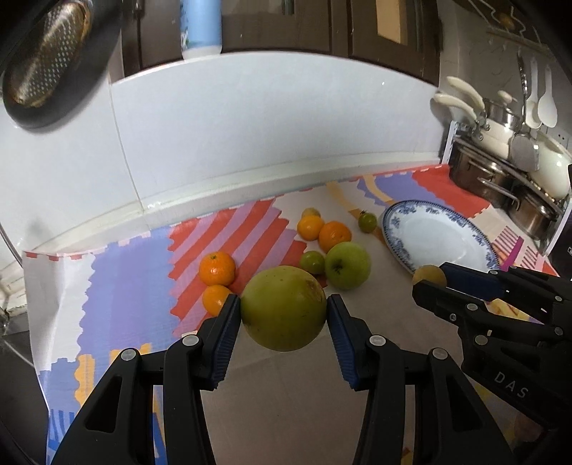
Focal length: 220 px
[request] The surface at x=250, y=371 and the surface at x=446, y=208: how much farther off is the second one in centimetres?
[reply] 16.1 cm
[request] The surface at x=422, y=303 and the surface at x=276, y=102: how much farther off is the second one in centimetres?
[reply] 15.4 cm
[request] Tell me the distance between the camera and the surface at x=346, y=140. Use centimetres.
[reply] 35.9 cm
